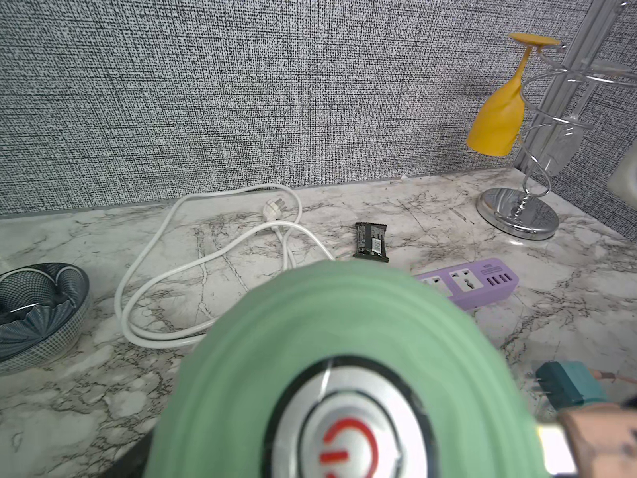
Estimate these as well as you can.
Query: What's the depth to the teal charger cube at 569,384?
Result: Approximately 0.249 meters
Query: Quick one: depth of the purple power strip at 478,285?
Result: Approximately 0.333 meters
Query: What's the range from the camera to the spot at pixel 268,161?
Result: Approximately 0.538 meters
